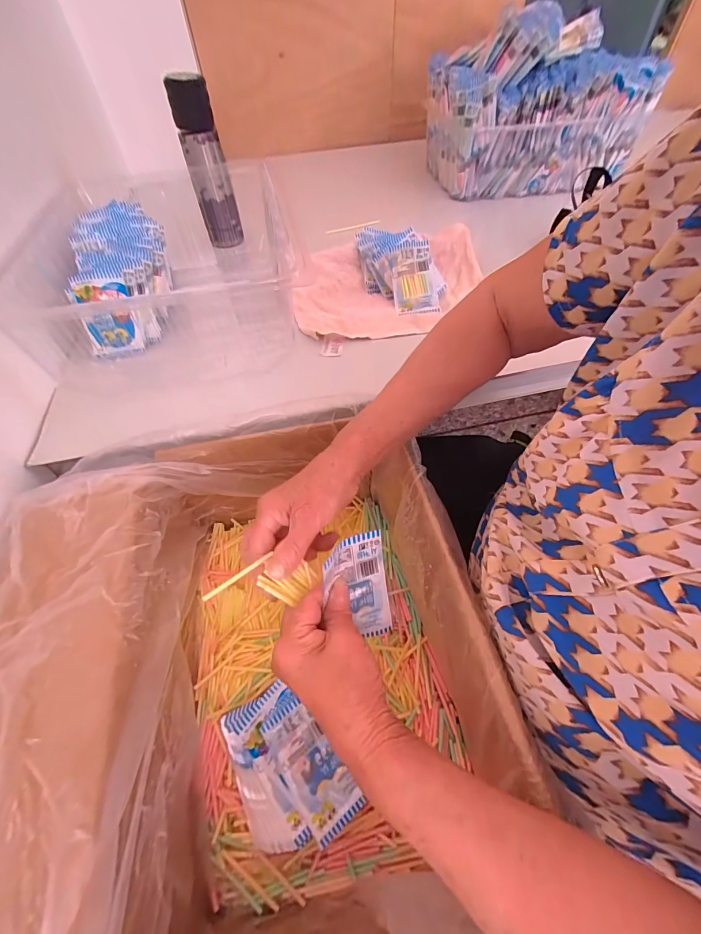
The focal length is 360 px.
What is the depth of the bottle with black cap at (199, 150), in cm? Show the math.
Edge pixels: (182, 72), (228, 249)
True size ≈ 32.5 cm
Size in the image = √((228 − 182)² + (249 − 72)²) = 183 px
Depth = focal length × true size / size in the image = 360 × 32.5 / 183 = 63.9 cm
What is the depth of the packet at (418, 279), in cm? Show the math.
Edge pixels: (412, 234), (419, 313)
True size ≈ 12.0 cm
Size in the image = √((419 − 412)² + (313 − 234)²) = 79 px
Depth = focal length × true size / size in the image = 360 × 12.0 / 79 = 54.7 cm
